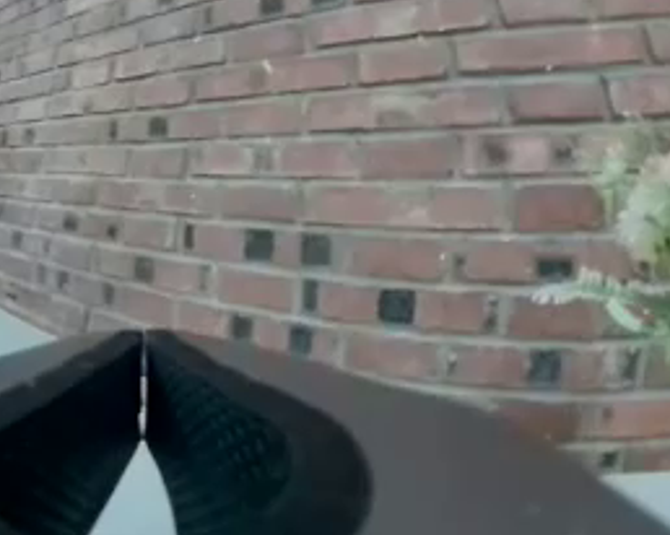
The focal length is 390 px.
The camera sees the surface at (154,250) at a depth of 23 inches.
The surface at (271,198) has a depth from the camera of 21 inches.
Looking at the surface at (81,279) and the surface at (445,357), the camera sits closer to the surface at (445,357).
